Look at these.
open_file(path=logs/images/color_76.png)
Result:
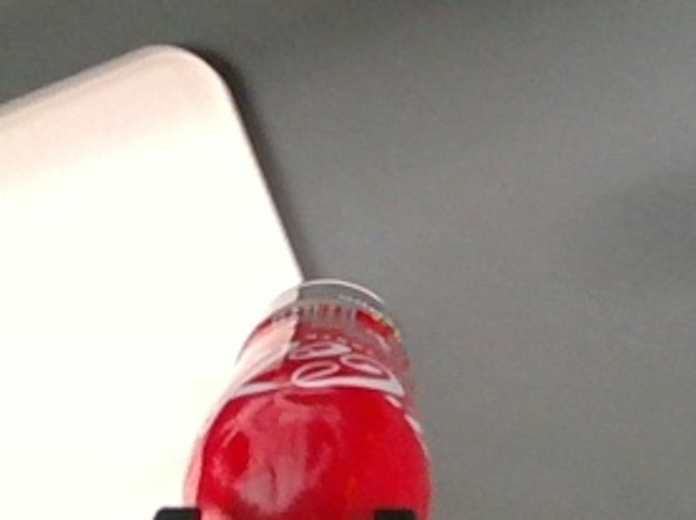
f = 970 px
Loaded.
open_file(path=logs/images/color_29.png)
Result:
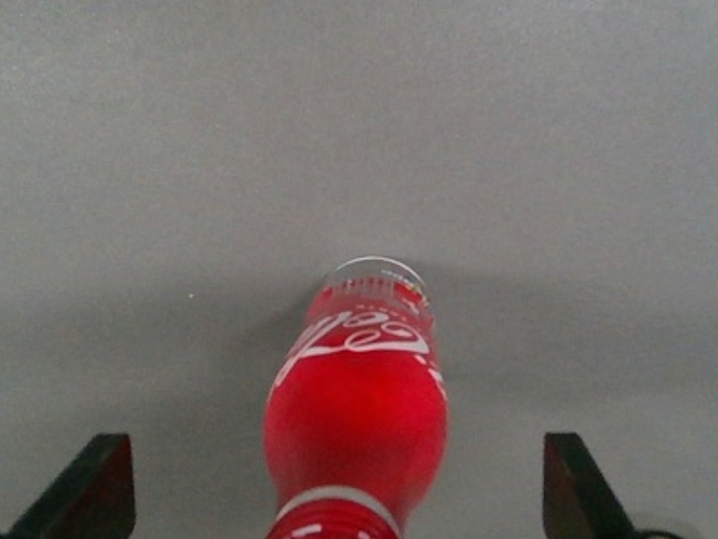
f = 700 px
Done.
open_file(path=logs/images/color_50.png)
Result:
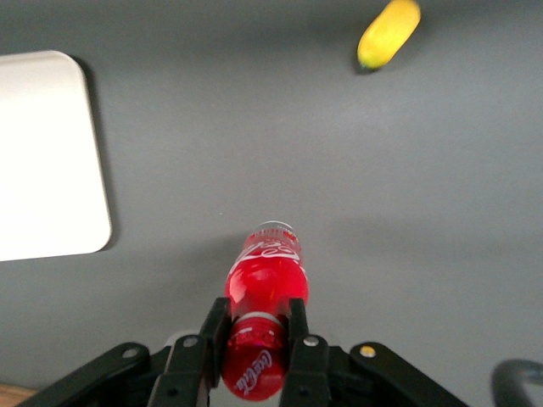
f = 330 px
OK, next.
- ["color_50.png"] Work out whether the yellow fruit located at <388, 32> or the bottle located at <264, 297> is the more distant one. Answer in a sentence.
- Of the yellow fruit located at <388, 32> and the bottle located at <264, 297>, the one with the larger depth is the yellow fruit.
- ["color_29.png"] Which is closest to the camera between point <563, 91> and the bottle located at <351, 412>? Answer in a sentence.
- The nearer to the camera, of point <563, 91> and the bottle located at <351, 412>, is the bottle located at <351, 412>.
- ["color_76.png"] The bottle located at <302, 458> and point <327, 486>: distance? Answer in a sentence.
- Point <327, 486> lies at a distance from the bottle located at <302, 458> of about 8 millimeters.
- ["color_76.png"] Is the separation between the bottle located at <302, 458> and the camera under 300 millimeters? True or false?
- True.
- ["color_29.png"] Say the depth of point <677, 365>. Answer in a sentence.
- The range from the camera to point <677, 365> is 298 millimeters.
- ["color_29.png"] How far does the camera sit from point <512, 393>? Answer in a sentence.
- Relative to the camera, point <512, 393> sits at a depth of 304 millimeters.
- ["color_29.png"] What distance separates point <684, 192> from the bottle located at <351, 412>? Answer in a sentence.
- Taking depth into account, point <684, 192> and the bottle located at <351, 412> are 187 millimeters apart.
